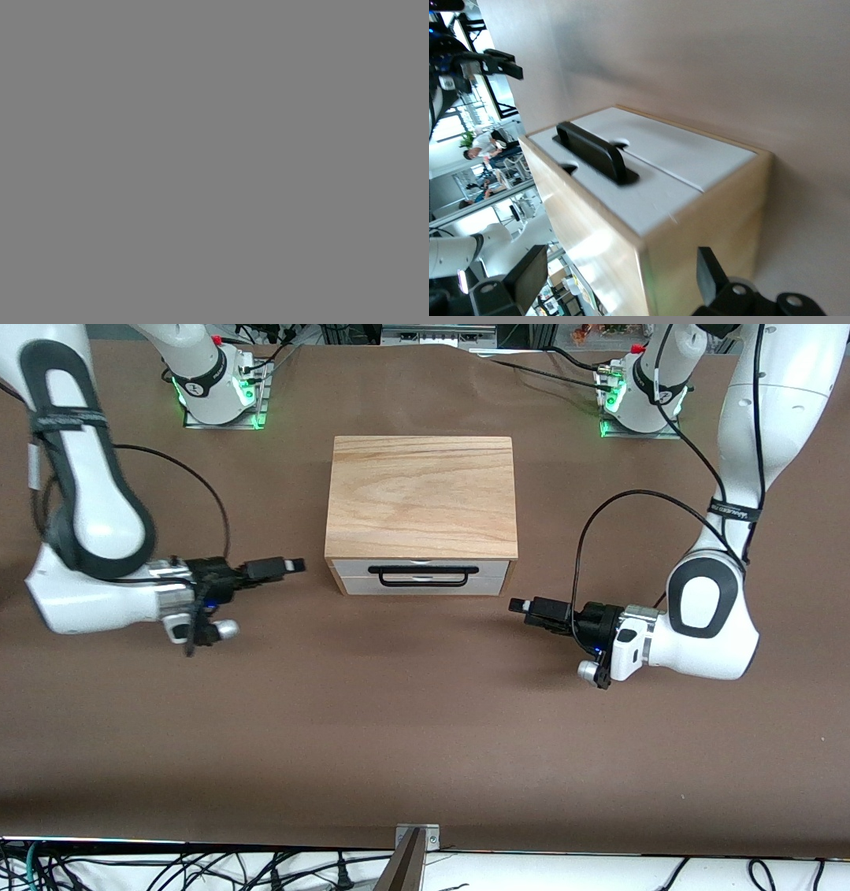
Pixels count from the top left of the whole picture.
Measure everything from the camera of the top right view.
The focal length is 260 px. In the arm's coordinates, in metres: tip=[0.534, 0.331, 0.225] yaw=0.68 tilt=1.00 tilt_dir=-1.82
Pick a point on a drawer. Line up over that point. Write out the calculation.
Drawer: at (652, 205)
Going straight down, the gripper lands at: (786, 135)
Gap right in the picture ~ -0.042 m
Gap up in the picture ~ -0.034 m
Picture right, in the arm's axes = (cos(yaw), sin(yaw)) = (cos(0.68), sin(0.68)) = (0.778, 0.629)
Picture up, in the arm's axes = (-sin(yaw), cos(yaw)) = (-0.629, 0.778)
Move = gap right * picture right + gap up * picture up = -0.042 * (0.778, 0.629) + (-0.034) * (-0.629, 0.778) = (-0.011, -0.053) m
Goal = tip + move = (0.534, 0.331) + (-0.011, -0.053) = (0.523, 0.278) m
Length of the move = sqrt((-0.011)**2 + (-0.053)**2) = 0.054 m
Lined up before moving (within 0.02 m)? 0.054 >= 0.02, so no
